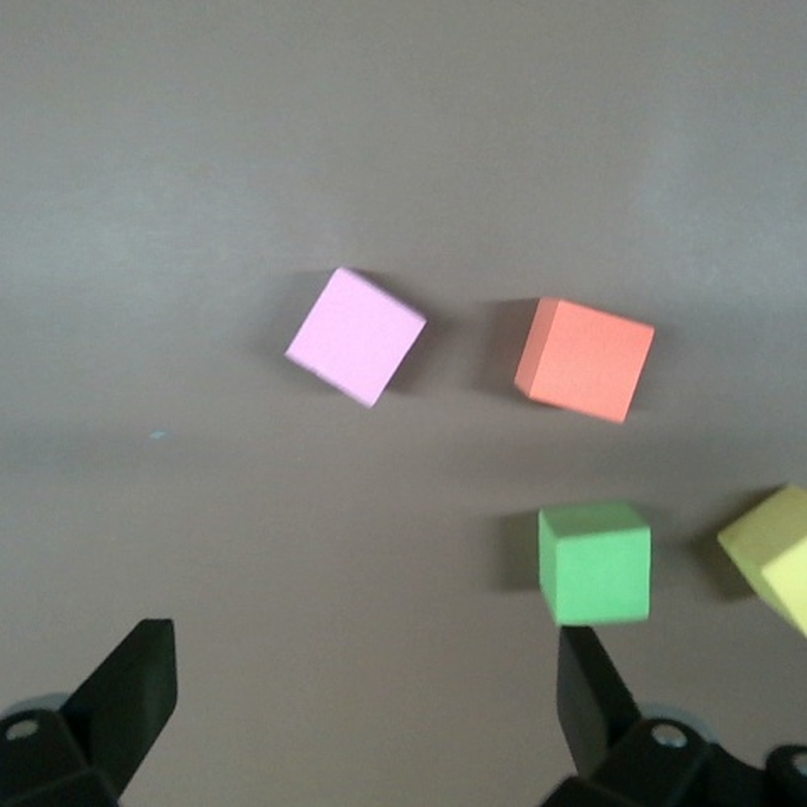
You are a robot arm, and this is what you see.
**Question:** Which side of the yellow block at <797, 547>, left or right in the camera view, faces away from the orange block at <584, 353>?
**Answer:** Right

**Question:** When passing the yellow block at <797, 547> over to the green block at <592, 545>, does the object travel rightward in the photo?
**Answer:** No

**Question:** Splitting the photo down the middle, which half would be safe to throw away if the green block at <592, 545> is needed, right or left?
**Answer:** Left

